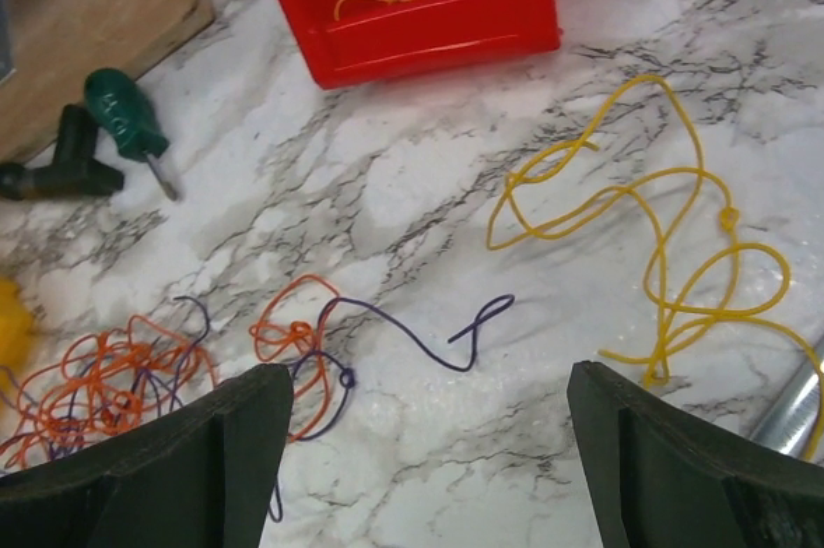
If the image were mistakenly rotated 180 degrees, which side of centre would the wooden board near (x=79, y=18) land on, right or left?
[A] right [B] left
A
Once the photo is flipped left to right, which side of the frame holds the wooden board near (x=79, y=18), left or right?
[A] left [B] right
B
